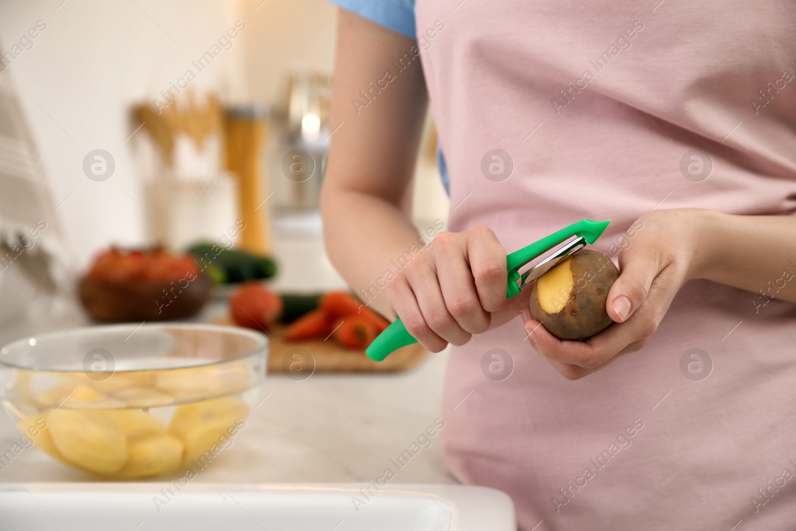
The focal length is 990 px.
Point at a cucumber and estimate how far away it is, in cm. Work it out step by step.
Pixel: (233, 263)
Endpoints: (188, 252), (275, 273)
Size in pixels = √((275 − 188)² + (273 − 252)²) = 89 px
True size ≈ 13.8 cm
Distance = focal length × true size ÷ size in pixels = 990 × 13.8 ÷ 89 = 153.5 cm
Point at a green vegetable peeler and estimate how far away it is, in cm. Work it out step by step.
Pixel: (516, 277)
Endpoints: (368, 356), (609, 220)
Size in pixels = √((609 − 368)² + (356 − 220)²) = 277 px
True size ≈ 18.7 cm
Distance = focal length × true size ÷ size in pixels = 990 × 18.7 ÷ 277 = 66.8 cm
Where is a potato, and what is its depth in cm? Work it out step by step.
Pixel: (575, 295)
Endpoints: (549, 331), (603, 255)
Size in pixels = √((603 − 549)² + (331 − 255)²) = 93 px
True size ≈ 6.3 cm
Distance = focal length × true size ÷ size in pixels = 990 × 6.3 ÷ 93 = 67.1 cm
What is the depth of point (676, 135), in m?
0.750
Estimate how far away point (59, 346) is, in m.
0.847
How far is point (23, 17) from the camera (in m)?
1.192
